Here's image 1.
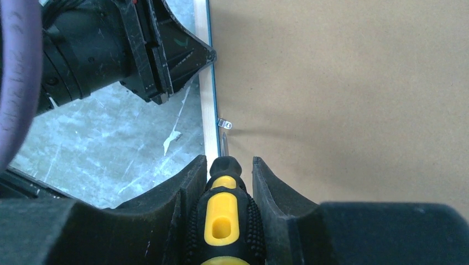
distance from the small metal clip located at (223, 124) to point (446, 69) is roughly 0.24 meters
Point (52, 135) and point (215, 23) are 0.26 meters apart.
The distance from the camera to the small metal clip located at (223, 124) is 0.28 meters.
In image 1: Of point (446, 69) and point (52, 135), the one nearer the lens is point (446, 69).
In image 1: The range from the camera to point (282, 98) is 0.27 meters.
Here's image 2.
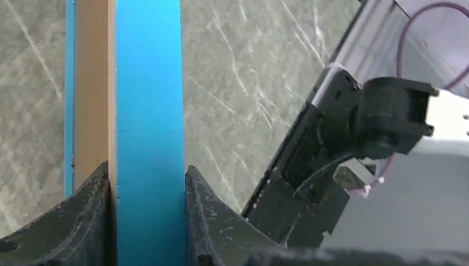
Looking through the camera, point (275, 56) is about 0.58 meters away.
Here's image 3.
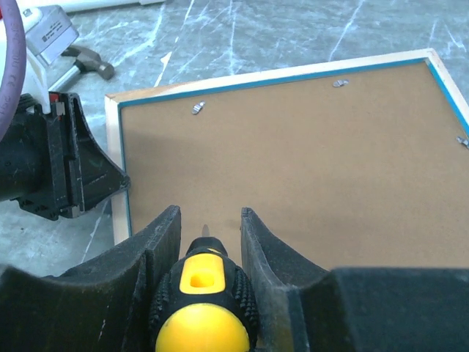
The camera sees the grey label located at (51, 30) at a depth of 0.22 meters.
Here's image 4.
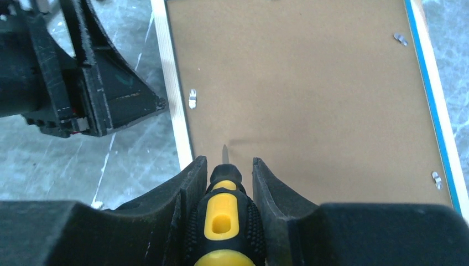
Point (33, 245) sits 0.03 meters from the camera.
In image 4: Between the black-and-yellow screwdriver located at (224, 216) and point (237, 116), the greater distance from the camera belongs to point (237, 116).
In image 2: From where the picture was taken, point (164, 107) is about 0.12 meters away.
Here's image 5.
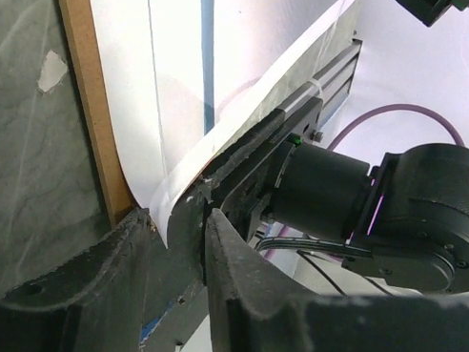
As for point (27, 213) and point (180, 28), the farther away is point (180, 28).
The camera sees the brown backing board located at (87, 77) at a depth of 0.11 meters.
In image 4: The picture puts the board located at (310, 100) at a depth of 0.29 meters.
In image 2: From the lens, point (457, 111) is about 0.48 meters away.
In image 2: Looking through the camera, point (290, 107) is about 0.58 meters away.
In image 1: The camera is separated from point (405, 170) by 0.25 meters.
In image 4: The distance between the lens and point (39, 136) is 0.27 meters.
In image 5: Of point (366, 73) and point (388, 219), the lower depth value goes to point (388, 219).
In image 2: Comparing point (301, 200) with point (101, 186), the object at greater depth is point (301, 200).
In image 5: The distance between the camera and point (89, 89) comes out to 0.11 meters.
